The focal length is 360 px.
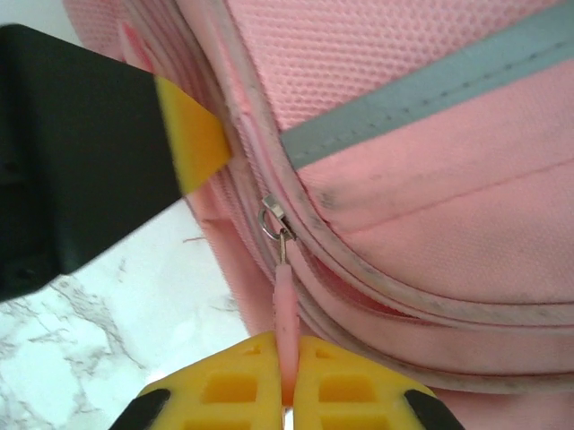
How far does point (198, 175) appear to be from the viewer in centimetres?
10.9

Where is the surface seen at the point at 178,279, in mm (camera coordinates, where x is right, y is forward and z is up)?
(-61, 198, -34)

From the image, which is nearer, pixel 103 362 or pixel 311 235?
pixel 311 235

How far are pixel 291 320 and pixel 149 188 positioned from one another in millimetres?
52

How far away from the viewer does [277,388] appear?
2.55 inches

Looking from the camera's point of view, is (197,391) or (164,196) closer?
(197,391)

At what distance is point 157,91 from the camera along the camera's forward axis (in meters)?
0.098

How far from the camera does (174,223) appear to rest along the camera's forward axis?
201mm

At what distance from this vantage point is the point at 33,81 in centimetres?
7.7

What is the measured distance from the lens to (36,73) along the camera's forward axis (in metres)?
0.078

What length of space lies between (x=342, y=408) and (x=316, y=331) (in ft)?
0.229

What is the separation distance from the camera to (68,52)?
83 mm

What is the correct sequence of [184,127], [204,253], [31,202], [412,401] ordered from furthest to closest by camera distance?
[204,253]
[184,127]
[31,202]
[412,401]

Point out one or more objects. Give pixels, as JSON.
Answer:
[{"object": "metal slider", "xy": [274, 219]}]

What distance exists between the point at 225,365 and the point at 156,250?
0.472ft

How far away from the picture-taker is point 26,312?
0.217 m

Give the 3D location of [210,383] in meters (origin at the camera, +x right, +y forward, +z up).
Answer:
(-0.015, 0.069, -0.033)

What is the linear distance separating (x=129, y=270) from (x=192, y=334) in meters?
0.053
